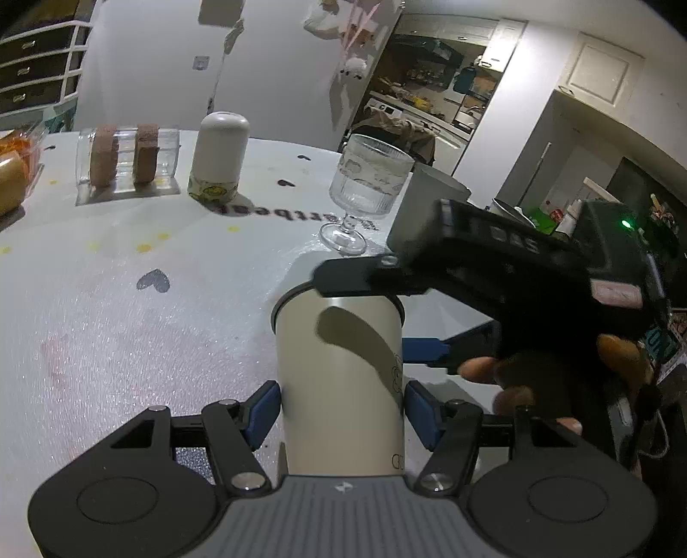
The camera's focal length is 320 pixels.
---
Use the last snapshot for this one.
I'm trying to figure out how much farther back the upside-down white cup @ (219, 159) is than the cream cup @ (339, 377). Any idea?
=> 7.4 in.
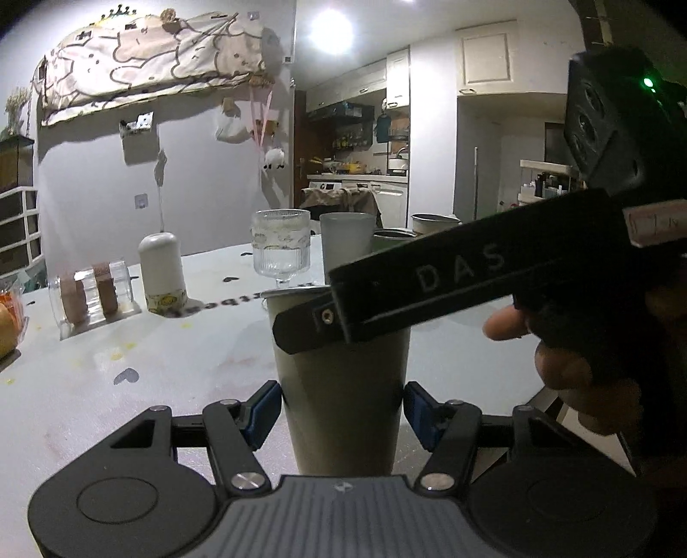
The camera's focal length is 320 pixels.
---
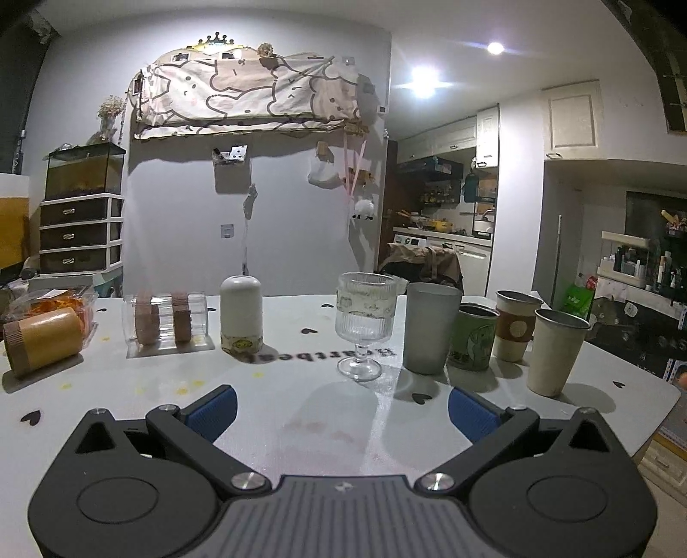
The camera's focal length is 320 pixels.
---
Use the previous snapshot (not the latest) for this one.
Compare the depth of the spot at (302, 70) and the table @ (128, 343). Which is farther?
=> The spot at (302, 70).
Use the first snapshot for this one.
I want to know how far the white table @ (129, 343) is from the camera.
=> 7.0 in.
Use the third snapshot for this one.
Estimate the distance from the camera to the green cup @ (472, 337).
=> 16.5 in.
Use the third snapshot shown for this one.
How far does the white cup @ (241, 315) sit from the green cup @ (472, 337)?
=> 12.6 in.
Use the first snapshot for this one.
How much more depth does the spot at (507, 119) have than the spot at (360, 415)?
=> 55.7 in.
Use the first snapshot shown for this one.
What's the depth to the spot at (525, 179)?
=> 64.8 in.
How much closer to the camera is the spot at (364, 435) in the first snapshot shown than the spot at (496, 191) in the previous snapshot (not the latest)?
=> 74.1 in.
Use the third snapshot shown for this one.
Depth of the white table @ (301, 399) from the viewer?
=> 13.2 in.
